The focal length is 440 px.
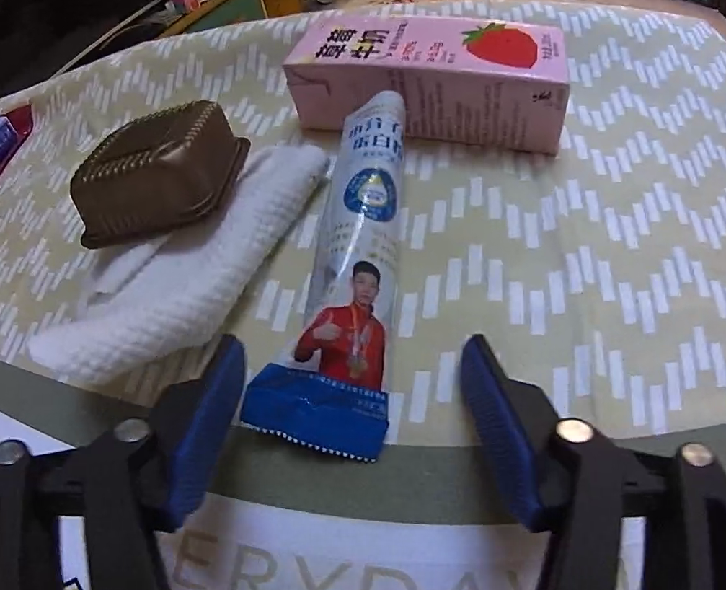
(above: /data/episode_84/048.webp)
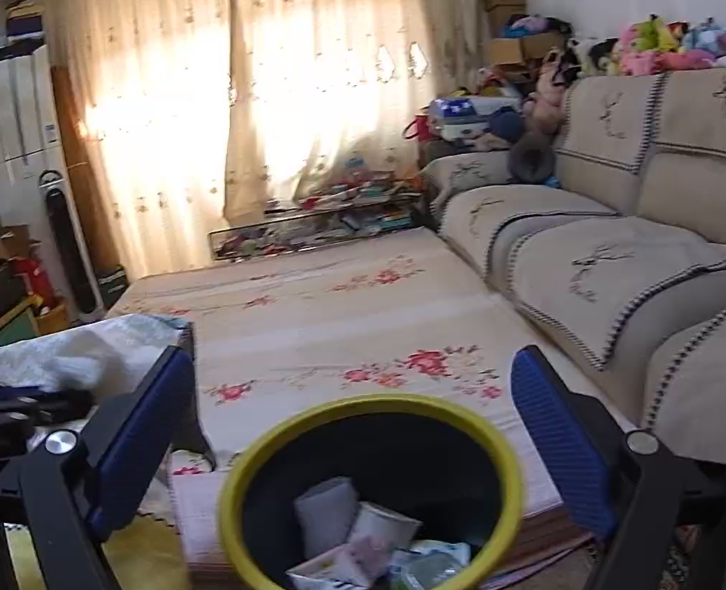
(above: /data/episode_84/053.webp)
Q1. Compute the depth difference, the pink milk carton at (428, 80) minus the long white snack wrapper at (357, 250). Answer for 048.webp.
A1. Approximately 3 cm.

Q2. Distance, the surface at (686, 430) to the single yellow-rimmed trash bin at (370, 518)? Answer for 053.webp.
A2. Straight line: 59 cm.

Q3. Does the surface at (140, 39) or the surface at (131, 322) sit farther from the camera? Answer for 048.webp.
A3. The surface at (140, 39), I'd say.

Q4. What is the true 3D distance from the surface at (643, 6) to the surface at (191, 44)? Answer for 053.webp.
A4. That's roughly 255 cm.

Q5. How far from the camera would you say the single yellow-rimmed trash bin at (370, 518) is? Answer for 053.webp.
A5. 38 cm or so.

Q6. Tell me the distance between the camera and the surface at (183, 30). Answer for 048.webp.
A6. Roughly 130 cm.

